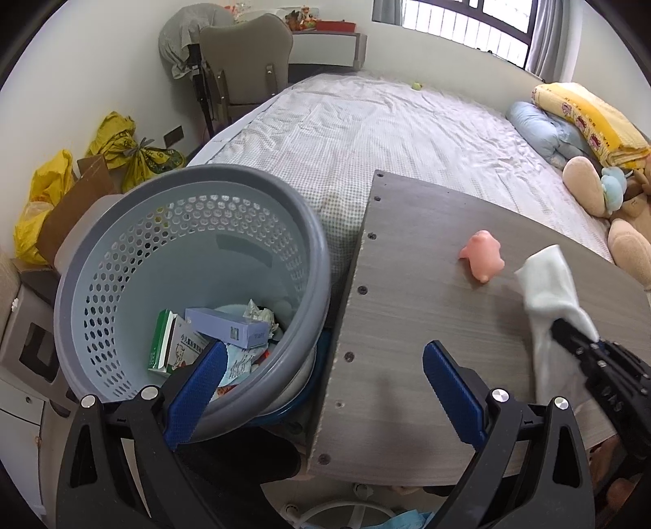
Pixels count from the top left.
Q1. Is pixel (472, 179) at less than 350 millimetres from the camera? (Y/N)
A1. N

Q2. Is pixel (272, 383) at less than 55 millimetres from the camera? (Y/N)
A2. N

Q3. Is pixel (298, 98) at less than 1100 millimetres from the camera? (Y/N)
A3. Y

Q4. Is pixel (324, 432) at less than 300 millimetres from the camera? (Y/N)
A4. Y

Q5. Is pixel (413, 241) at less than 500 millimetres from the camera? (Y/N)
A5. Y

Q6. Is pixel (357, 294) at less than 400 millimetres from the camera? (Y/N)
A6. Y

